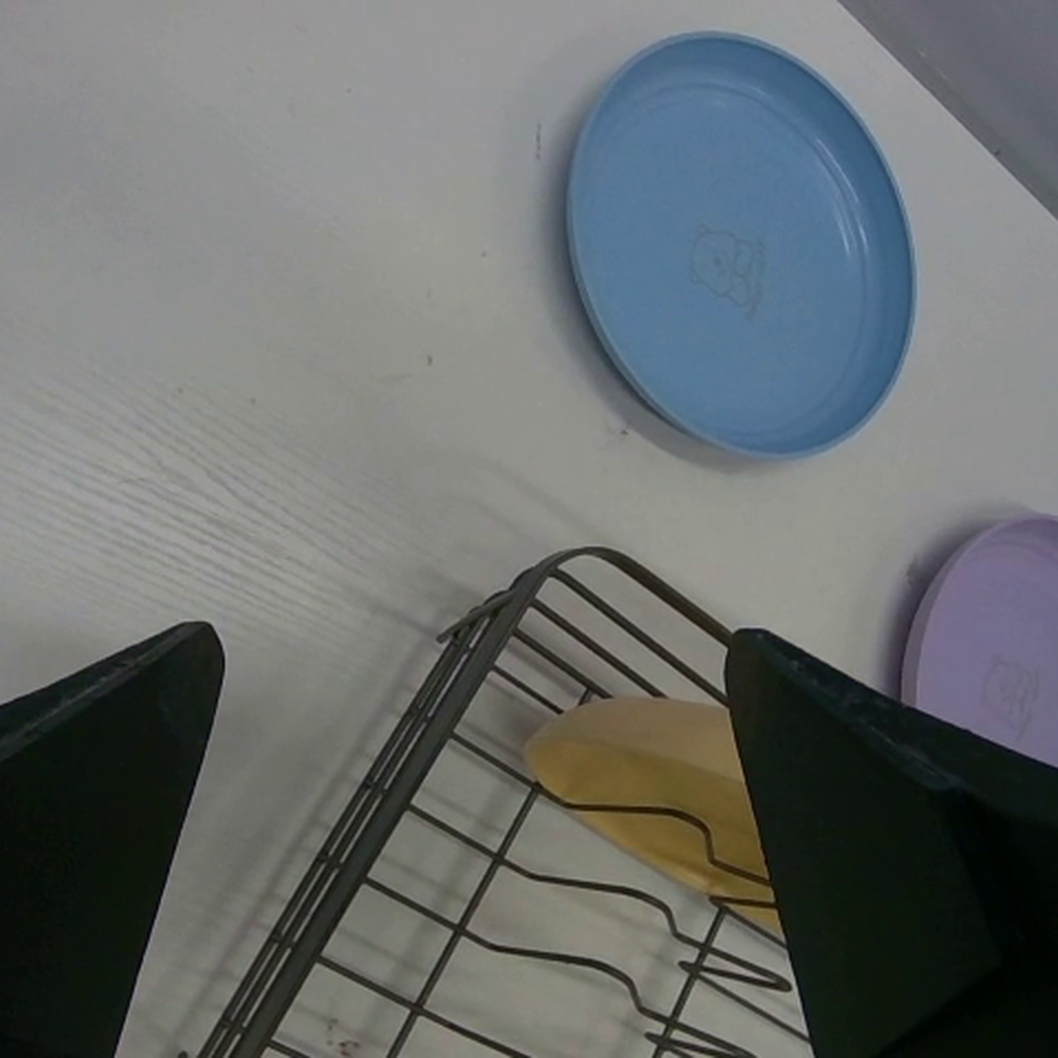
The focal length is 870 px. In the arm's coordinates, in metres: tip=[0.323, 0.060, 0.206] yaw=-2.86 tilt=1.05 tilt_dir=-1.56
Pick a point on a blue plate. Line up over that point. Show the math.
Blue plate: pixel (741, 236)
Spot straight below the gripper: (271, 637)
Offset right in the picture ≈ 0.217 m
Offset up in the picture ≈ 0.195 m
Picture right, in the arm's axes = (cos(yaw), sin(yaw)) = (cos(-2.86), sin(-2.86)) = (-0.961, -0.278)
Picture up, in the arm's axes = (-sin(yaw), cos(yaw)) = (0.278, -0.961)
Move = offset right × picture right + offset up × picture up = 0.217 × (-0.961, -0.278) + 0.195 × (0.278, -0.961) = (-0.154, -0.248) m
New position = tip + move = (0.323, 0.060) + (-0.154, -0.248) = (0.169, -0.188) m
Distance to move = √((-0.154)² + (-0.248)²) = 0.292 m
Lined up already (within 0.02 m)? 0.292 ≥ 0.02, so no
